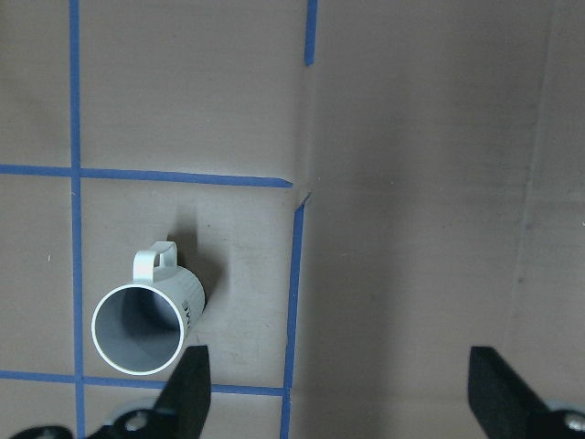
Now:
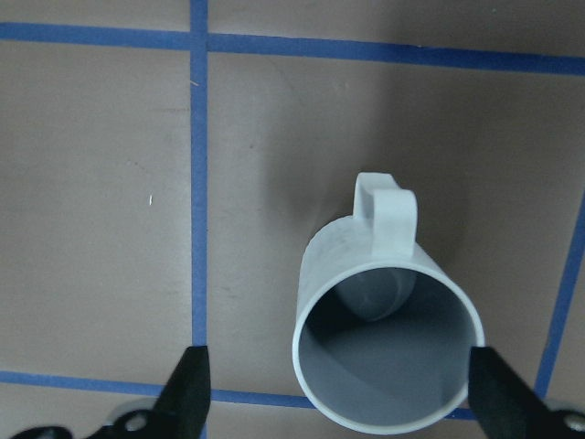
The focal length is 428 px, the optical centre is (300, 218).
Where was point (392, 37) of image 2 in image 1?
[176, 170]
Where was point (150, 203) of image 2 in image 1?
[49, 259]
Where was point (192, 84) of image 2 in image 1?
[72, 194]
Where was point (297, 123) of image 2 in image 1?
[130, 214]
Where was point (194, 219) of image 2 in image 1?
[74, 268]
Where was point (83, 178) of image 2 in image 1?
[11, 245]
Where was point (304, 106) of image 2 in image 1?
[133, 205]
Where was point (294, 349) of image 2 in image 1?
[94, 327]
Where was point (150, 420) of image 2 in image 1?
on the gripper
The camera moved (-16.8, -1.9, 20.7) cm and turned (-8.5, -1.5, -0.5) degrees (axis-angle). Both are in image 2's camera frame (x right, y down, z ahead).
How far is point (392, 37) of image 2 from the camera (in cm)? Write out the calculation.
Match in image 1: (176, 170)
Lens distortion: small
With the camera's turn undone = (176, 170) rotated by (8.5, 1.5, 0.5) degrees = (185, 104)
Shift in x = 185 - 392 = -207 px
Pixels from centre = 185 - 300 = -115 px
Depth = (focal length * move right - pixels from centre * move ahead) / shift = (428 * (-16.8) - (-115) * 20.7) / (-207) = (-7190.4 - (-2380.5)) / (-207) = -4809.9 / (-207) = 23.2 cm
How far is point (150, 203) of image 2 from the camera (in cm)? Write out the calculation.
Match in image 1: (49, 259)
Lens distortion: small
With the camera's turn undone = (49, 259) rotated by (8.5, 1.5, 0.5) degrees = (64, 193)
Shift in x = 64 - 150 = -86 px
Pixels from centre = 64 - 300 = -236 px
Depth = (focal length * move right - pixels from centre * move ahead) / shift = (428 * (-16.8) - (-236) * 20.7) / (-86) = (-7190.4 - (-4885.2)) / (-86) = -2305.2 / (-86) = 26.8 cm
